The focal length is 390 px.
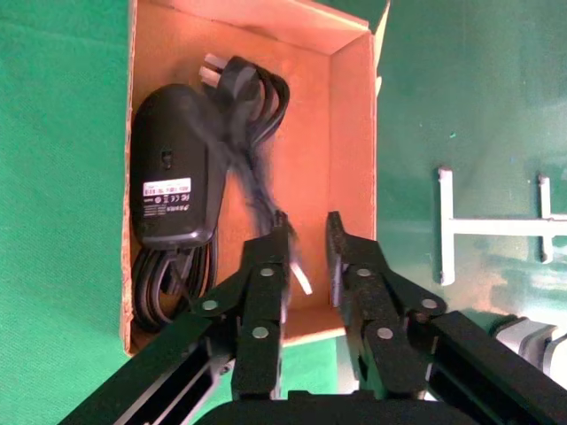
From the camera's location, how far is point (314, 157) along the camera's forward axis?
36.4 cm

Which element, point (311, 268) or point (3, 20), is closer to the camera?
point (3, 20)

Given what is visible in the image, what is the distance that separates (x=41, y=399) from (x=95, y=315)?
0.189ft

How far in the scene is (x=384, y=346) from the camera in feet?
0.27

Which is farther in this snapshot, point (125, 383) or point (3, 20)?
point (3, 20)

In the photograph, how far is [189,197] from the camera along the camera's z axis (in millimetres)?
249

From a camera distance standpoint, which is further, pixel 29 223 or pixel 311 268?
pixel 311 268

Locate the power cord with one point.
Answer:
[255,92]

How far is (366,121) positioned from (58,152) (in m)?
0.24

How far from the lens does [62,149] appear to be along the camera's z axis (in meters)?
0.24

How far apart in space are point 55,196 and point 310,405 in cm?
23.5

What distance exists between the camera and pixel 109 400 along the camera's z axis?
7.3cm

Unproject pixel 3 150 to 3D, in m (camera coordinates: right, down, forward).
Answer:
(-0.165, -0.036, 0.227)

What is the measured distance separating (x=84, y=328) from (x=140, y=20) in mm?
216

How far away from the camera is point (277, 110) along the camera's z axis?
29.0 cm

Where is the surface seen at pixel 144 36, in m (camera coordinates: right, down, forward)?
(-0.099, -0.126, 0.276)

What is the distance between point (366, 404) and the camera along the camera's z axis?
0.217 ft

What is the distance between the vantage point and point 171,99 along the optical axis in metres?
0.25
